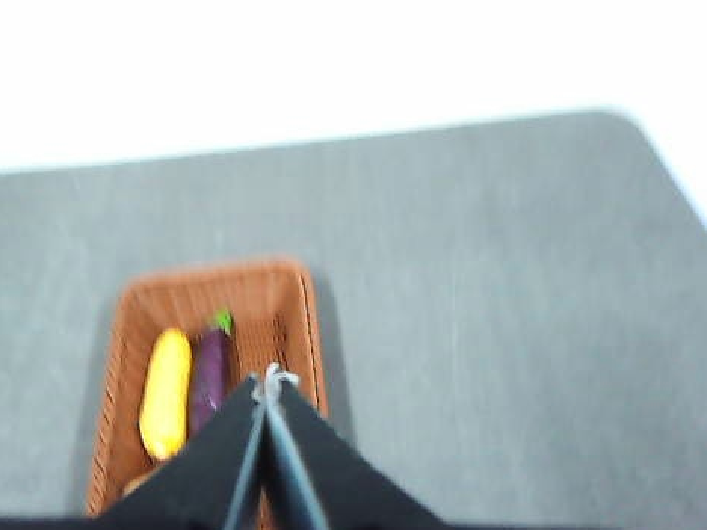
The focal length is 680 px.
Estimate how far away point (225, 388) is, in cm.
60.2
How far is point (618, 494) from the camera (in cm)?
54.4
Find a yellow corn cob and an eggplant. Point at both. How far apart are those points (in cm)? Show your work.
Yellow corn cob: pixel (168, 367), depth ≈ 61.4 cm
Eggplant: pixel (209, 378), depth ≈ 60.2 cm
Gap in the image plane ≈ 3.9 cm
Depth gap = 61.4 - 60.2 = 1.2 cm
Distance = √(gap in the image plane² + depth gap²) = √(3.9² + 1.2²) = 4.1 cm
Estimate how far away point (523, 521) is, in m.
0.538
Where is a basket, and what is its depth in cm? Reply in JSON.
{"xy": [269, 295], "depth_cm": 68.4}
